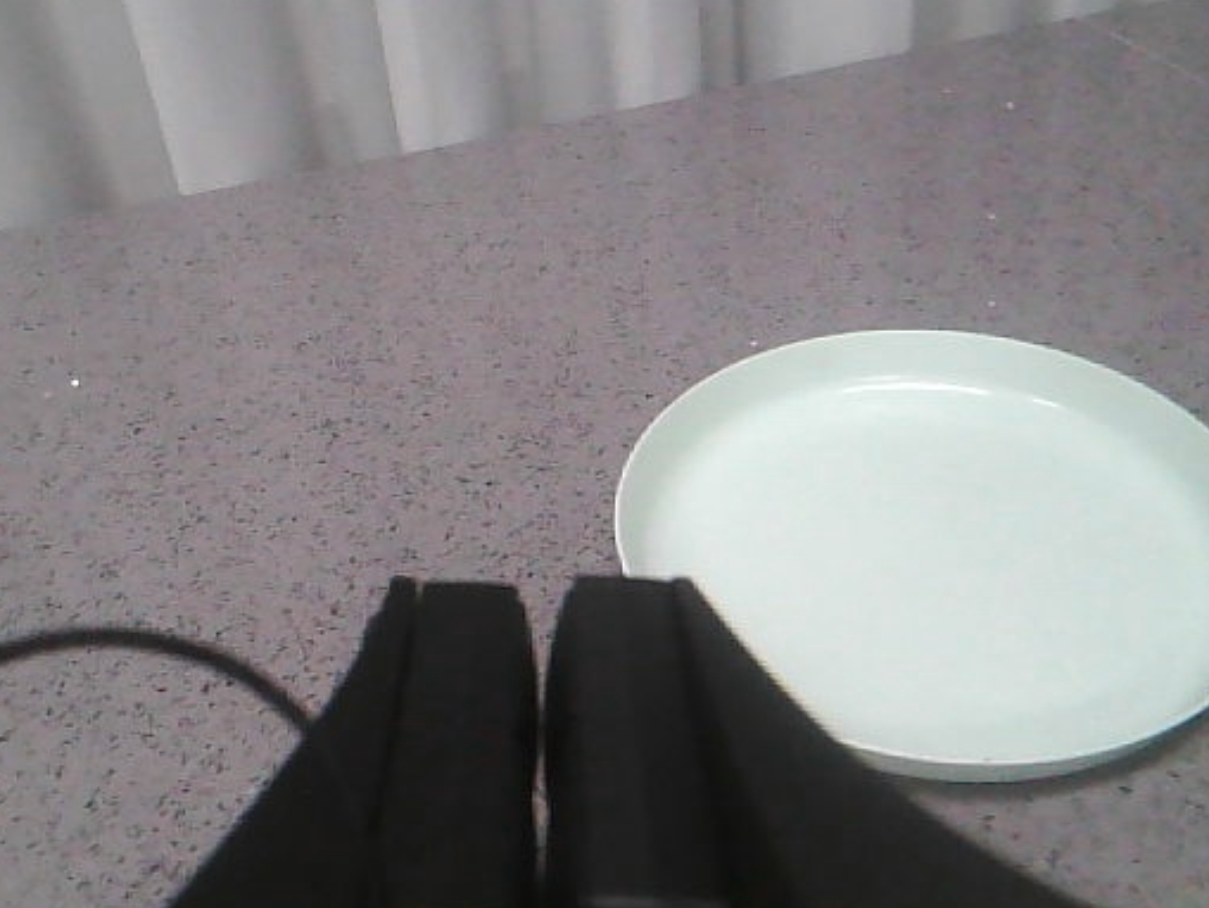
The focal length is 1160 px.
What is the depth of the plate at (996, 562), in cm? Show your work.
Physical size ≈ 17.9 cm
Opposite edges: (739, 361), (1192, 716)
Apparent size = sqrt((1192 - 739)^2 + (716 - 361)^2) = 576 px
Distance from the camera = focal length * physical size / apparent size = 1160 * 17.9 / 576 = 36.0 cm
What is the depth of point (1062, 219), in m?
0.51
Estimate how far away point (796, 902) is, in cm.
6.7
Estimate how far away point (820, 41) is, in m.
0.69
